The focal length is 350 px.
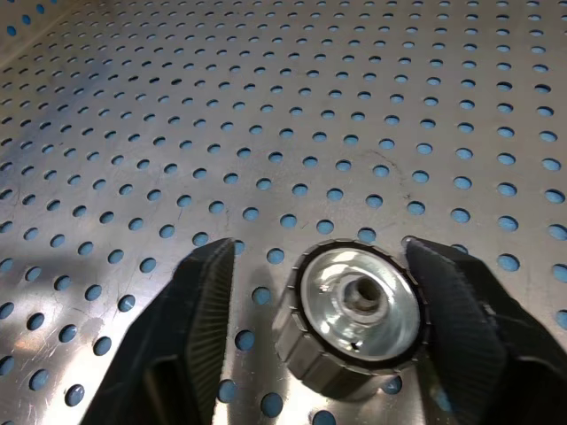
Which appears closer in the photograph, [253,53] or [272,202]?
[272,202]

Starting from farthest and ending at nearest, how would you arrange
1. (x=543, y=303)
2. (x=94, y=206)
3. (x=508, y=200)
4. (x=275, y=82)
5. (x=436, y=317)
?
(x=275, y=82) → (x=94, y=206) → (x=508, y=200) → (x=543, y=303) → (x=436, y=317)

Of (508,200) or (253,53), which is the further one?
(253,53)

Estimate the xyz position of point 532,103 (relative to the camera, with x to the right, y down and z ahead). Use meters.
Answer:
(0.115, -0.051, 0.155)

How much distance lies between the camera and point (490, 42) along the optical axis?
183 millimetres

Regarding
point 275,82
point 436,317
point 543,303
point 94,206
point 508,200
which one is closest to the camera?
point 436,317

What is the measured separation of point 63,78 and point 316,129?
17.6 cm

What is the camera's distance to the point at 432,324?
85 mm

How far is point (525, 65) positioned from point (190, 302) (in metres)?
0.195

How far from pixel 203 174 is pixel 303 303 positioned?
3.62 inches

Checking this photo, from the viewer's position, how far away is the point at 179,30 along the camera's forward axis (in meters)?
0.241

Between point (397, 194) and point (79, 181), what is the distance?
0.475 ft

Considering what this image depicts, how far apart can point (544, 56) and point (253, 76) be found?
0.485ft

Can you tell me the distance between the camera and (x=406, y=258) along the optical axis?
0.118 m

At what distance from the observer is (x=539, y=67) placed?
0.171m

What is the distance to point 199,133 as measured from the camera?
6.79 inches

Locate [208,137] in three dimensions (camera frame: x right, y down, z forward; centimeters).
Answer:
(-3.3, -3.8, 17.0)

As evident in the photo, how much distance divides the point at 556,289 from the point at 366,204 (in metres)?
0.066

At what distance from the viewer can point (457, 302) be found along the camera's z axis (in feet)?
0.245

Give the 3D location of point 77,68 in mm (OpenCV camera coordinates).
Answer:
(-133, -98, 229)

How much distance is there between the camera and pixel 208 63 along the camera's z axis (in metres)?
0.208

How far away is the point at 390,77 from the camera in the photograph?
17.7 cm
